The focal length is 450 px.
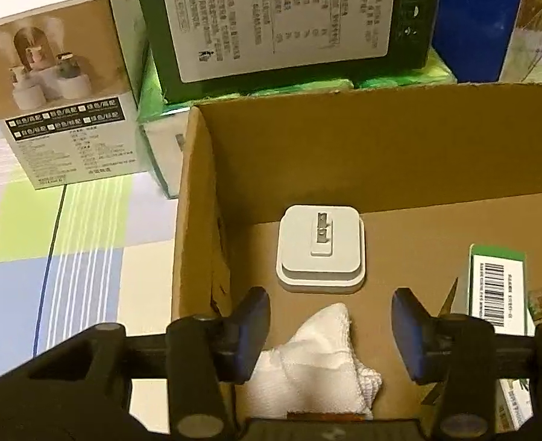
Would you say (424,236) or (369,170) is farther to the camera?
(424,236)

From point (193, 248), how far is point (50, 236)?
227 mm

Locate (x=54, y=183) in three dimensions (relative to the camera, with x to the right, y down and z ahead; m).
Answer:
(-0.215, -0.032, 0.408)

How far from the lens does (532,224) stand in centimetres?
34.5

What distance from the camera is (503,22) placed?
1.045ft

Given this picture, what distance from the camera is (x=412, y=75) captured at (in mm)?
330

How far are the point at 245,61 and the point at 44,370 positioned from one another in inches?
10.30

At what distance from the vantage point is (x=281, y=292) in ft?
1.088

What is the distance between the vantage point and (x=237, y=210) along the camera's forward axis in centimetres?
34.8

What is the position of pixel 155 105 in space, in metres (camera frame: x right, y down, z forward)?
(-0.088, -0.084, 0.323)

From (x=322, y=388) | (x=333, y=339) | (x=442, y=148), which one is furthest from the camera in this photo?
(x=442, y=148)

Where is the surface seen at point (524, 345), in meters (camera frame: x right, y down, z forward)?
(0.055, 0.029, 0.086)

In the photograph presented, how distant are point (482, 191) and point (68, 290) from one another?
0.358m

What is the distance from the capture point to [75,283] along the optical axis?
1.147ft

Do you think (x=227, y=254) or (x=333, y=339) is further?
(x=227, y=254)

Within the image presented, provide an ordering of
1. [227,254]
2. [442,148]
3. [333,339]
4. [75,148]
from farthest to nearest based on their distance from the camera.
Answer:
[75,148] → [227,254] → [442,148] → [333,339]

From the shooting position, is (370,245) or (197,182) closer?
(197,182)

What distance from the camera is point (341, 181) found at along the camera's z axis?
332mm

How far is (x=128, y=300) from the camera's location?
0.339 m

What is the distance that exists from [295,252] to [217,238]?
5.9 cm

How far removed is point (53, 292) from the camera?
345 mm

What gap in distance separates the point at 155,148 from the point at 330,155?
0.447 ft

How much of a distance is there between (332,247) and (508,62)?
9.61 inches
